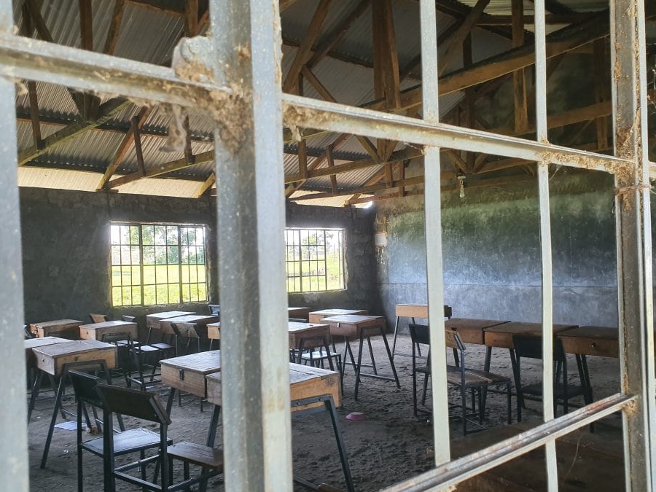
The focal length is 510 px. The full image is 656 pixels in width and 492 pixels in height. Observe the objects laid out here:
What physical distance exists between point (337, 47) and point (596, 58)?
373cm

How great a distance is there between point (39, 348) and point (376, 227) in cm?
893

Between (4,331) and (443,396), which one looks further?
(443,396)

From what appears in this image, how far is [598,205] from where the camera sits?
30.1 ft

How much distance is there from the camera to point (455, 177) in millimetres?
10052

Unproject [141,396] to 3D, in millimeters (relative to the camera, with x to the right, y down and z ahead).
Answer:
(-1035, 831, 2776)

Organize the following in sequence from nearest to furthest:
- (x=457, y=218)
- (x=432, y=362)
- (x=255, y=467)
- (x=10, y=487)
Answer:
(x=10, y=487)
(x=255, y=467)
(x=432, y=362)
(x=457, y=218)

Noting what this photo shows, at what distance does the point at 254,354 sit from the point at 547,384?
0.99 metres

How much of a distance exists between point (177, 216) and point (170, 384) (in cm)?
614

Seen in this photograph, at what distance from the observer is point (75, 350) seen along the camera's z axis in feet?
15.4

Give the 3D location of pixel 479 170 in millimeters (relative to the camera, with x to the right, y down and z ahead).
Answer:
(2668, -1316, 9096)

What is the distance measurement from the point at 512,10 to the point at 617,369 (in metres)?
5.38

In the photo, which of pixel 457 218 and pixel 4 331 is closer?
pixel 4 331

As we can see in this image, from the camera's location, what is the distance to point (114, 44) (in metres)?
5.04

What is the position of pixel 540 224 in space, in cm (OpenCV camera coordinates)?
(62, -6, 151)

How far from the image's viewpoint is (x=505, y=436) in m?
3.21

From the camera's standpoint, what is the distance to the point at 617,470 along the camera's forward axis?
2.80 metres

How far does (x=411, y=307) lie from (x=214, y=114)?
7984 millimetres

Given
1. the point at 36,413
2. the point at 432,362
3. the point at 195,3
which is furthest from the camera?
the point at 36,413

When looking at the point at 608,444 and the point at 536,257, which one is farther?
the point at 536,257

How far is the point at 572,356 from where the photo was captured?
28.6 ft

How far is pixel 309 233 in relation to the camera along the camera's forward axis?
39.1 ft

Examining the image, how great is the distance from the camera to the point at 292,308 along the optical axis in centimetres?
844
